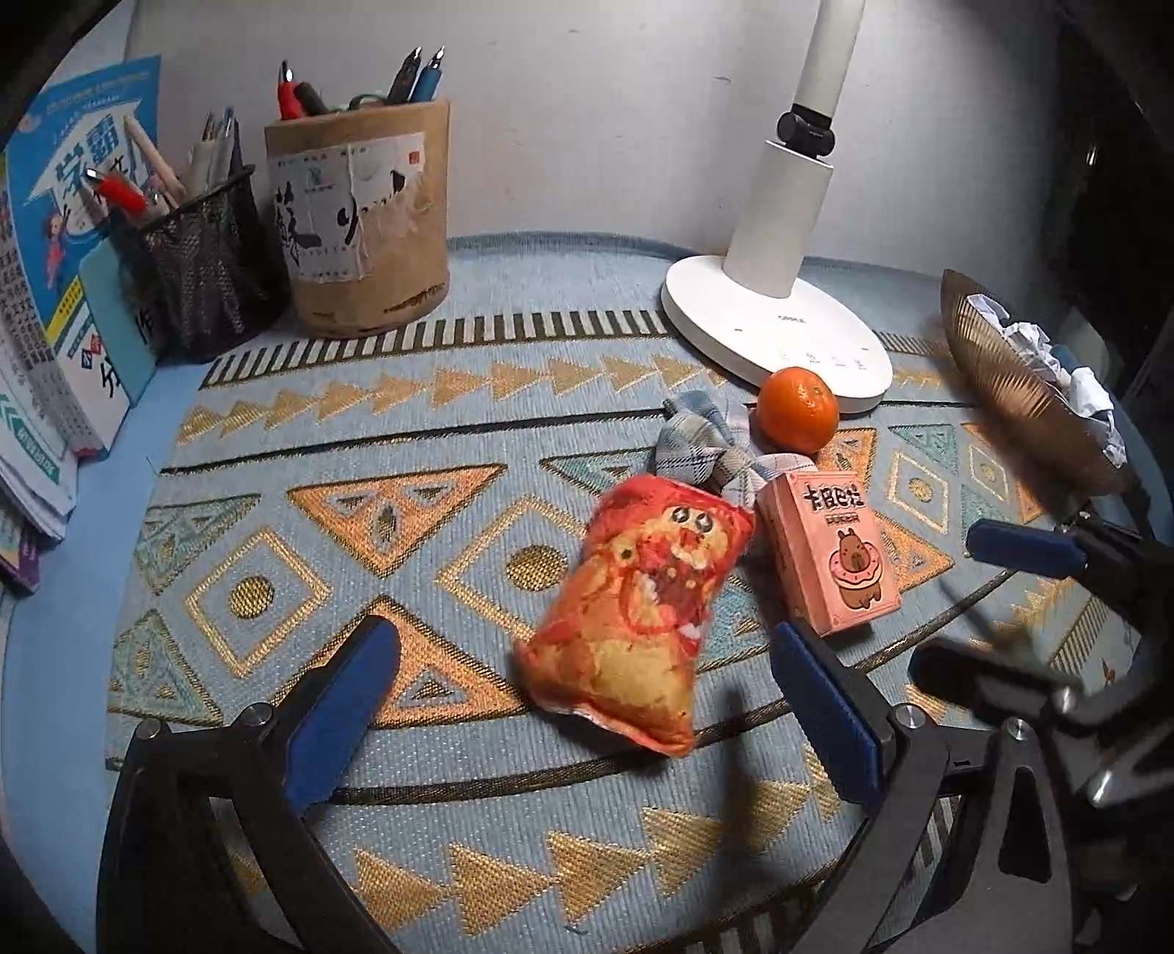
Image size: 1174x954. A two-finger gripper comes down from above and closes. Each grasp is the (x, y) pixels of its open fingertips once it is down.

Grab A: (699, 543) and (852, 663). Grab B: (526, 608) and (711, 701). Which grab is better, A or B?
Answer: B

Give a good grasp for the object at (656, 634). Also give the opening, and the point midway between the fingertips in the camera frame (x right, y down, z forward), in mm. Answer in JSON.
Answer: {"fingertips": [[536, 561], [733, 642]], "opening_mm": 65, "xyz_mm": [16, 34, 130]}

